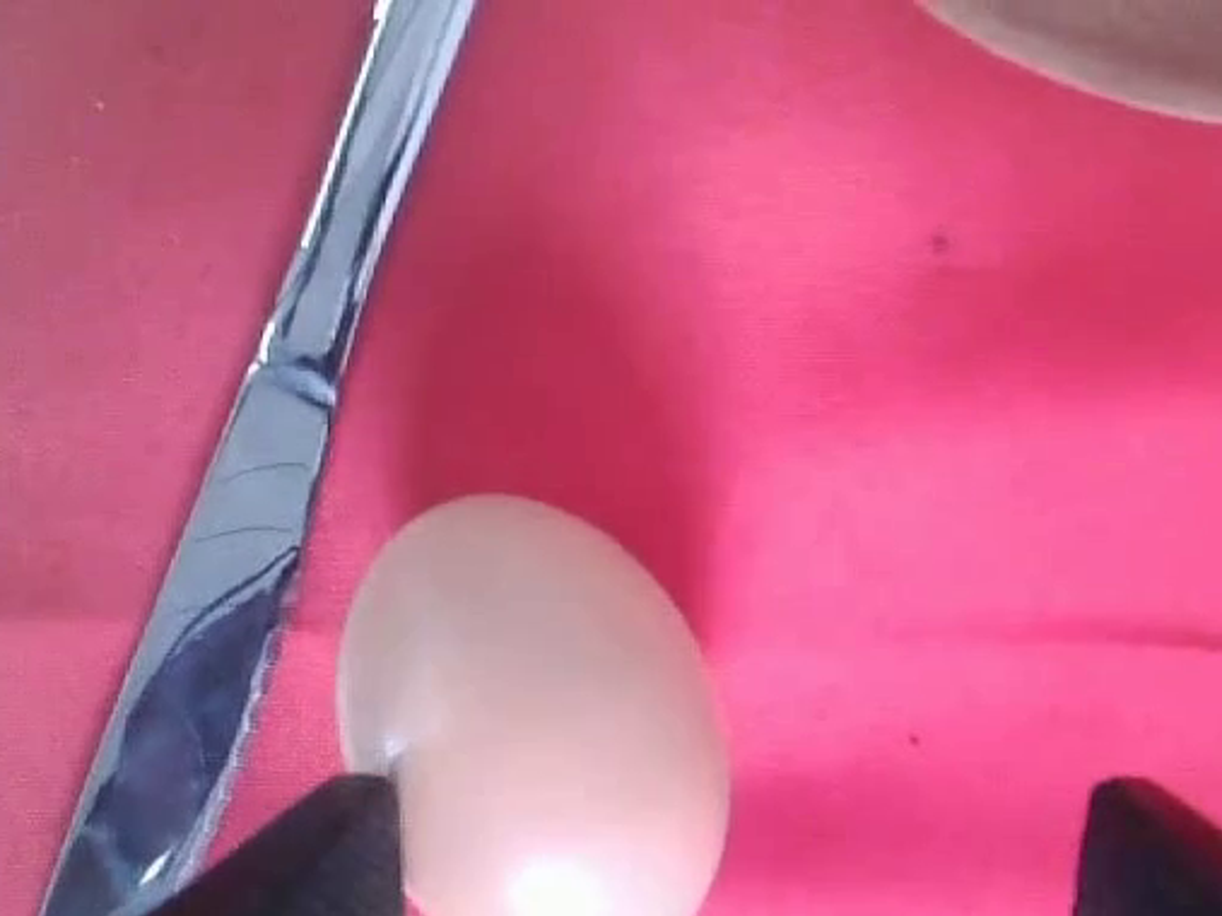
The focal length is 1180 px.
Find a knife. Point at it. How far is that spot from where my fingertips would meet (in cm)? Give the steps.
Where the fingertips would meet: pixel (750, 863), depth: about 12.0 cm
Knife: pixel (259, 507), depth: about 15.2 cm
Forward = object depth - fingertip depth = 15.2 - 12.0 = 3.2 cm
Right of the fingertips: about -6.2 cm
Down from the fingertips: about -3.7 cm
Total distance = sqrt(forward^2 + right^2 + down^2) = sqrt(3.2^2 + (-6.2)^2 + (-3.7)^2) = 7.9 cm
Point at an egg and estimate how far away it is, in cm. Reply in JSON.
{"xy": [533, 738], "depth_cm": 12.7}
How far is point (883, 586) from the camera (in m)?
0.159
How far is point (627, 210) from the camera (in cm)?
14.9
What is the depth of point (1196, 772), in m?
0.166
